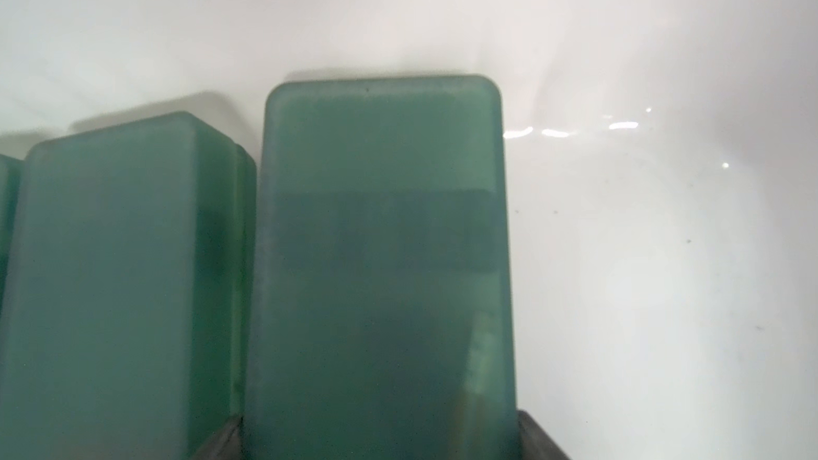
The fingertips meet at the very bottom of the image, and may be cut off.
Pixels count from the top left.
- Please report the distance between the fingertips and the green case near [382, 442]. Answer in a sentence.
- The green case near [382, 442] is located 0.7 in from the end effector's fingertips.
